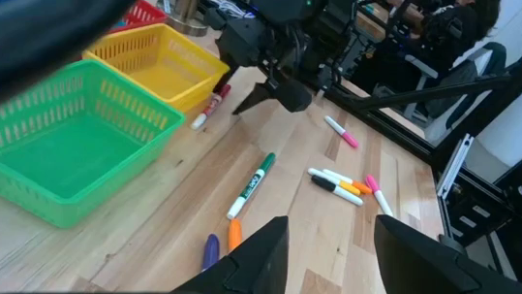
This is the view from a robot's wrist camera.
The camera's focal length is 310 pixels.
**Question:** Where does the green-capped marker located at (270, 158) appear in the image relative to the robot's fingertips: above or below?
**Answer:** above

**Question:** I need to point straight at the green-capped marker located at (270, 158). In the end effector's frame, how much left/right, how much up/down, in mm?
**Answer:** left: 60 mm, down: 69 mm

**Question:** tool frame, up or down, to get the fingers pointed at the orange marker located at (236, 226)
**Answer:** down

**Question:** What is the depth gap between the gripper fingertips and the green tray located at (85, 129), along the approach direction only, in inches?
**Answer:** approx. 8.8 in

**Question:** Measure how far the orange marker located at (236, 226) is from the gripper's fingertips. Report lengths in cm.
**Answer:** approx. 23.2 cm

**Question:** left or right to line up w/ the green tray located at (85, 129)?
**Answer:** left

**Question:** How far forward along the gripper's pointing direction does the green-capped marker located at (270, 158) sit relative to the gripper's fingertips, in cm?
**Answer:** approx. 31.7 cm

